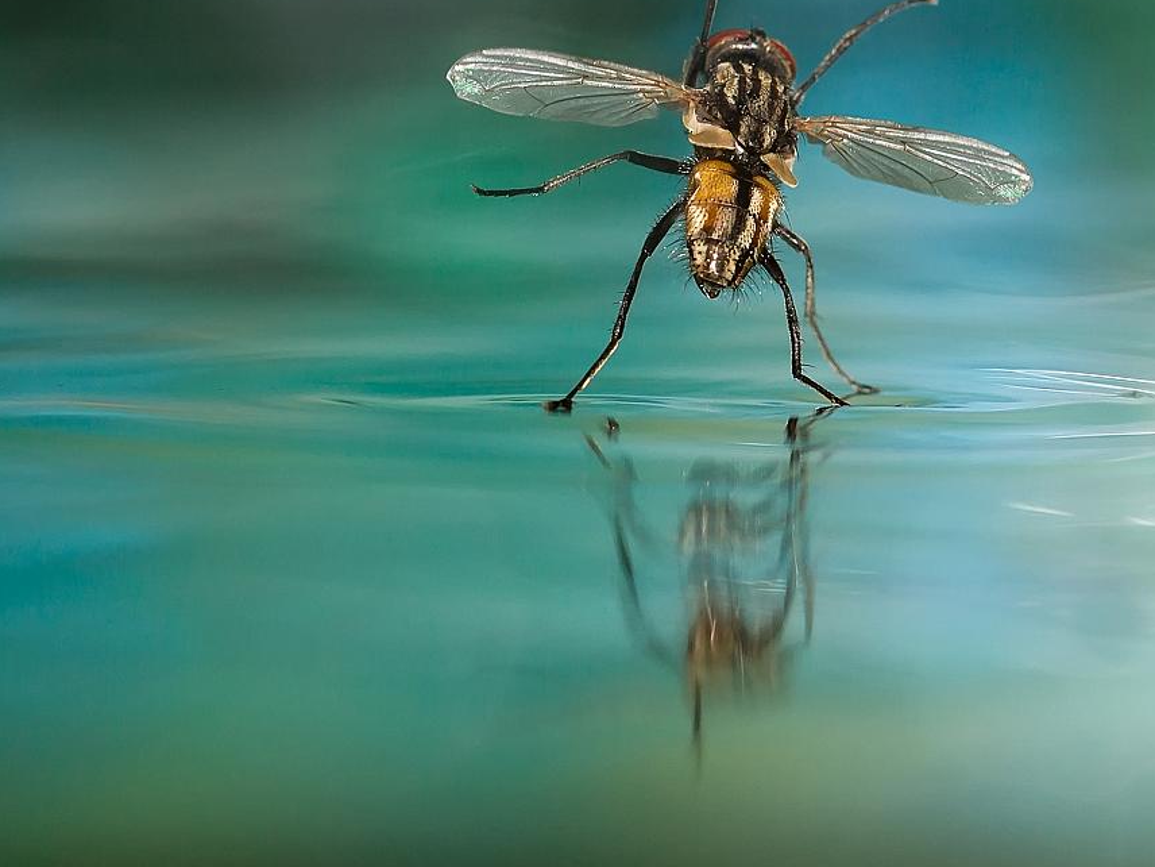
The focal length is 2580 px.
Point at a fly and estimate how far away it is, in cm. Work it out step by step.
Location: (734, 153)
Endpoints: (448, 77), (1020, 197)
Size in the image = √((1020 − 448)² + (197 − 77)²) = 584 px
Physical size ≈ 1.4 cm
Distance = focal length × physical size ÷ size in the image = 2580 × 1.4 ÷ 584 = 6.2 cm
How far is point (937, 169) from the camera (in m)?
0.063
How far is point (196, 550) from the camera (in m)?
0.049
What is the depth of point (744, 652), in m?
0.044
